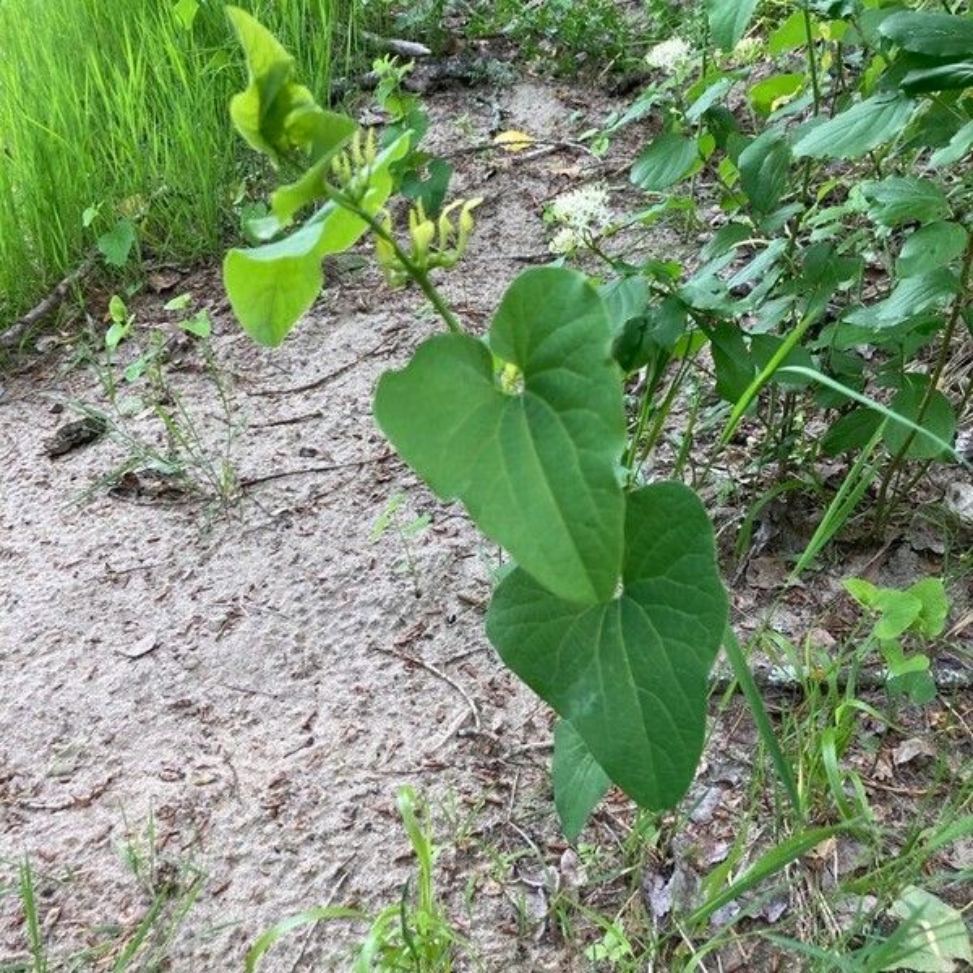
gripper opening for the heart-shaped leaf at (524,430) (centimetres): 7.9
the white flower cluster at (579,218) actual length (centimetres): 4.2
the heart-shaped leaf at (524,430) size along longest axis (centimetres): 11.3
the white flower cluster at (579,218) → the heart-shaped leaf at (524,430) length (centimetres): 23.2
